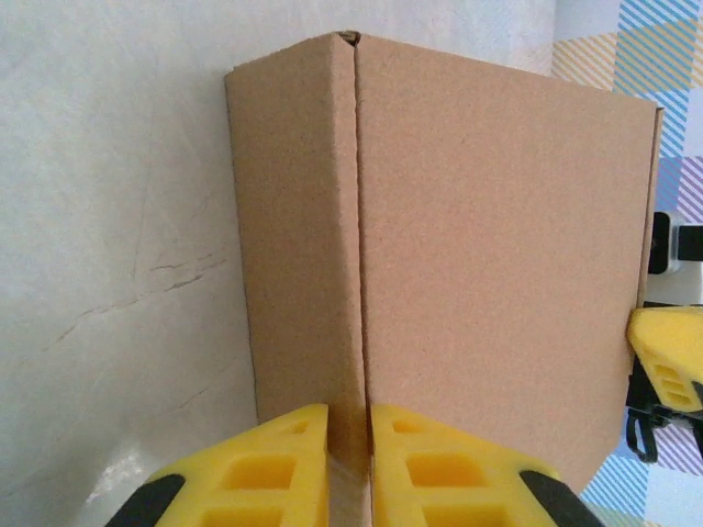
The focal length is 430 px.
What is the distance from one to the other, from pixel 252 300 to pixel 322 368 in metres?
0.029

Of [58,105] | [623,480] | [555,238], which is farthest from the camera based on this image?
[623,480]

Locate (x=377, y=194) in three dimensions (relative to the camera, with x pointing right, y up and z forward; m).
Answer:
(0.006, 0.013, 0.082)

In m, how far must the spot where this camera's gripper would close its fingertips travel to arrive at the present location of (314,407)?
0.011

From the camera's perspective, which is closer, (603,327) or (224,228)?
(224,228)

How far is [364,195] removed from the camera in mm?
80

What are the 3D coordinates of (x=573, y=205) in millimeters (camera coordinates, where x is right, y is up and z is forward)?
(76, 20, 143)

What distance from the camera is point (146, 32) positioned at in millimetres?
83

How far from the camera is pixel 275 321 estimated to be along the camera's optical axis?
0.331 ft

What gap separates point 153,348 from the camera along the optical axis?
0.295ft

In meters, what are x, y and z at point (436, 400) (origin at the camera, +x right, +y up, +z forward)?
(0.022, -0.033, 0.104)

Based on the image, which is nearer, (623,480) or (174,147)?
(174,147)

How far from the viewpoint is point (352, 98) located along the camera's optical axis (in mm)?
76

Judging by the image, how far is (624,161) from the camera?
167 millimetres

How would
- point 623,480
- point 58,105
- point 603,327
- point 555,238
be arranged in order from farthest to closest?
point 623,480 > point 603,327 > point 555,238 > point 58,105

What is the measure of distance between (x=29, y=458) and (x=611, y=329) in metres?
0.206

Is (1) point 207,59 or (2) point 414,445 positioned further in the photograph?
(1) point 207,59

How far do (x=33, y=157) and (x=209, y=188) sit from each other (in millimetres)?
36

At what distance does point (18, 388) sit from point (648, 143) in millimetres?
225

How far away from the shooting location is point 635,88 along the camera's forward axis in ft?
1.932

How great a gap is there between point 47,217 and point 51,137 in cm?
1.3

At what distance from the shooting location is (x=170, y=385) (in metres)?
0.095

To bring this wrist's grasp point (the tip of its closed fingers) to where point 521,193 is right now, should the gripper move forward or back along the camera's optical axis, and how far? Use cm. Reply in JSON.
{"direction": "forward", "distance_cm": 2.6}

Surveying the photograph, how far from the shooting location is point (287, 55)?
0.262 feet

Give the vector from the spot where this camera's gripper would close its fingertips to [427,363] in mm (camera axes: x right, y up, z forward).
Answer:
(18, 12, 7)

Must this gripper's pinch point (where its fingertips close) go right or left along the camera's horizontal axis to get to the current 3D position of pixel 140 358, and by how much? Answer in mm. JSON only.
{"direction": "left", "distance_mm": 43}

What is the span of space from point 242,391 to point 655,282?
0.852 feet
